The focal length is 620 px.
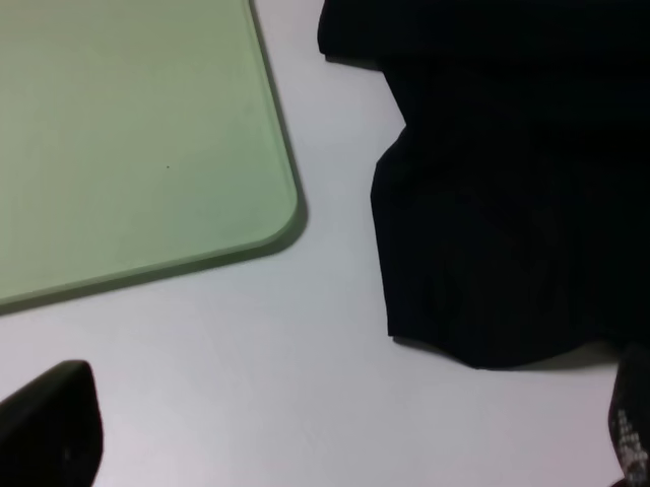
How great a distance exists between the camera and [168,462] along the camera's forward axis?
0.343 meters

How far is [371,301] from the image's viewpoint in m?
0.385

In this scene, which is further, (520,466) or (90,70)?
(90,70)

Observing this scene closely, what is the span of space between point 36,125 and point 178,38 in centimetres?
13.2

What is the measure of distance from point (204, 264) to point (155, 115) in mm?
137

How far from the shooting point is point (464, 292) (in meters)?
0.382

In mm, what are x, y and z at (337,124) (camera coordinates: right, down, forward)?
(10, -86, 460)

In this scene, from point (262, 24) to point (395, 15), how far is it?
0.113m

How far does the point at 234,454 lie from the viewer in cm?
34.3

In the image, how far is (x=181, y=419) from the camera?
35.4 centimetres

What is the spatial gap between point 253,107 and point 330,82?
0.210 ft

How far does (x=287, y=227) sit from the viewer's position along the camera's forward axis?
409 millimetres

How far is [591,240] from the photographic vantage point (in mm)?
393

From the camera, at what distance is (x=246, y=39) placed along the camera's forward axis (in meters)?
0.506

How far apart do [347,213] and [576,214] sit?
14.8cm

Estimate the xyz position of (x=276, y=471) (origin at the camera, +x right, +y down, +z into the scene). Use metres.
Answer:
(-0.026, 0.125, 0.337)

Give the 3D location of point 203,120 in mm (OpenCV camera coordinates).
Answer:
(-90, -90, 465)

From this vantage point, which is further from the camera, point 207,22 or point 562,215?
point 207,22

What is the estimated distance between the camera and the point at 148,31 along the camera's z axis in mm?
517

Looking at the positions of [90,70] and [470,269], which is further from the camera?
[90,70]

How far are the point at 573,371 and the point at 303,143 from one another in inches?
9.30
